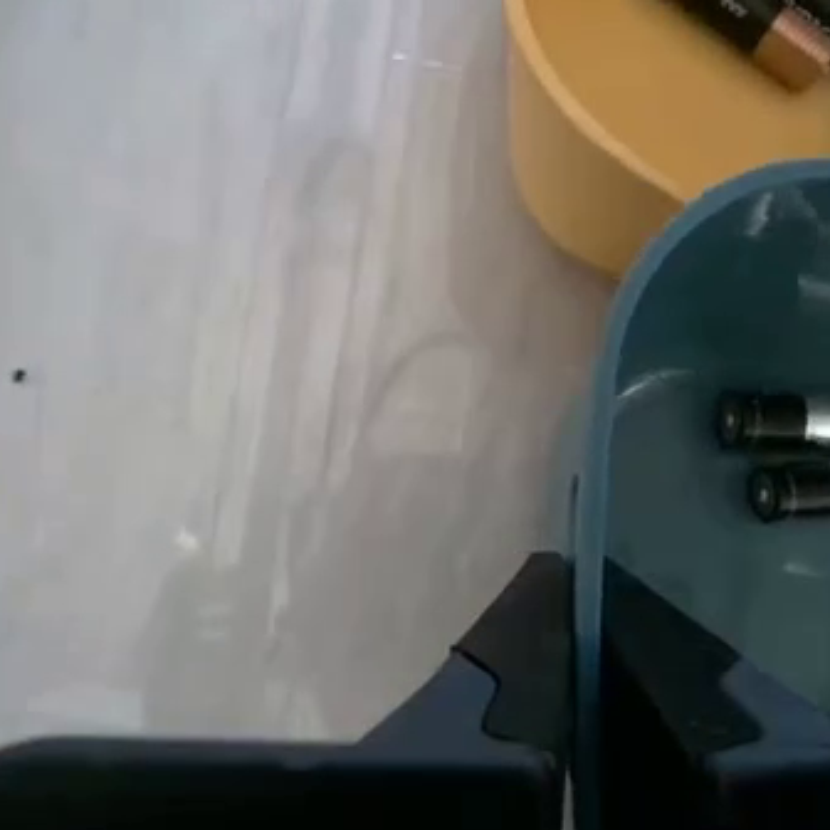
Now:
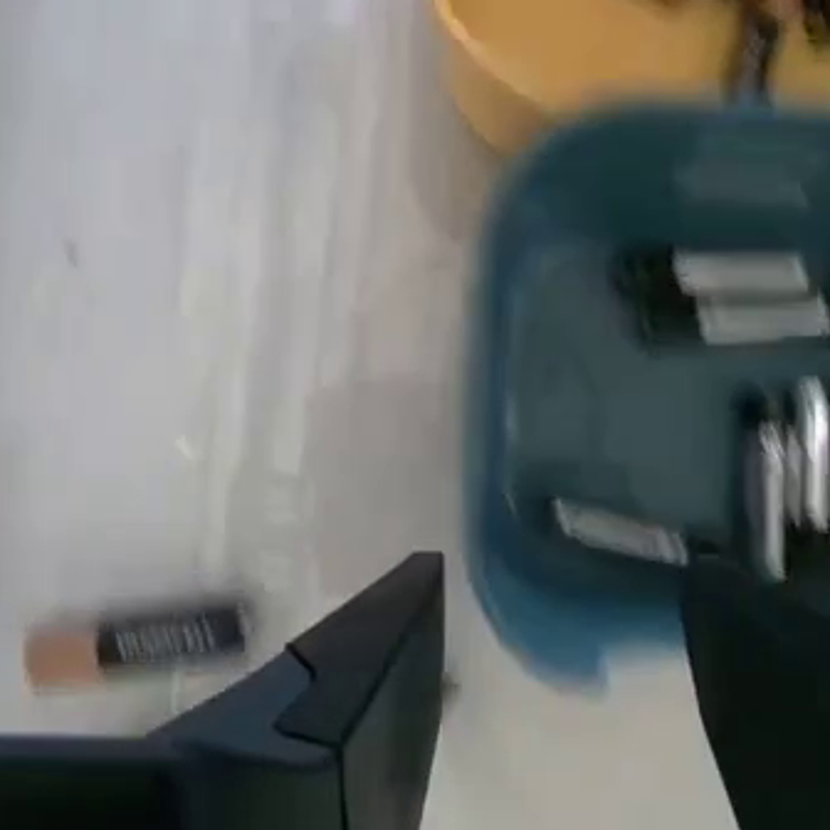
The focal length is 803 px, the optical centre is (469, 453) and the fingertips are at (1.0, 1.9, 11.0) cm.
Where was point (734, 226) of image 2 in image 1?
out of view
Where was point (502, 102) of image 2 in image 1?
[602, 188]
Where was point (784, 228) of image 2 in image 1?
out of view
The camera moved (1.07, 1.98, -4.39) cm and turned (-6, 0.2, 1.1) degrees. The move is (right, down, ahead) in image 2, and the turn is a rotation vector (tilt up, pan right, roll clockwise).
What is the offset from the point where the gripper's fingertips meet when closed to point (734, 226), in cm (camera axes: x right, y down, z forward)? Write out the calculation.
Match in image 1: out of view, so can't triangulate
Depth: about 17.8 cm
Right of the camera = (x - centre x) * depth / focal length = (734 - 469) * 17.8 / 803 = 5.9 cm
Down from the camera = (y - centre y) * depth / focal length = (226 - 453) * 17.8 / 803 = -5.0 cm
From the fingertips = (right, down, depth) - fingertips = (5.9, -5.0, 17.8) - (1.0, 1.9, 11.0) = (4.9, -6.9, 6.8) cm
Would closing now pinch that exact spot? no
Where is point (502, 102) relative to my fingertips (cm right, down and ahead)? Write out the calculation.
Match in image 1: (602, 188)
Lens distortion: small
With the camera's turn undone = (602, 188) rotated by (6, -0.2, -1.1) degrees = (598, 89)
Disparity in x = 598 - 502 = 96 px
Pixels from centre = 598 - 469 = 129 px
Depth = (focal length * move right - pixels from centre * move ahead) / disparity = (803 * 1.07 - 129 * (-4.39)) / 96 = (859.21 - (-566.31)) / 96 = 1425.52 / 96 = 14.8 cm
Right of the camera = (x - centre x) * depth / focal length = (502 - 469) * 14.8 / 803 = 0.6 cm
Down from the camera = (y - centre y) * depth / focal length = (102 - 453) * 14.8 / 803 = -6.5 cm
From the fingertips = (right, down, depth) - fingertips = (0.6, -6.5, 14.8) - (1.0, 1.9, 11.0) = (-0.4, -8.4, 3.8) cm
Would closing now pinch that exact spot? no
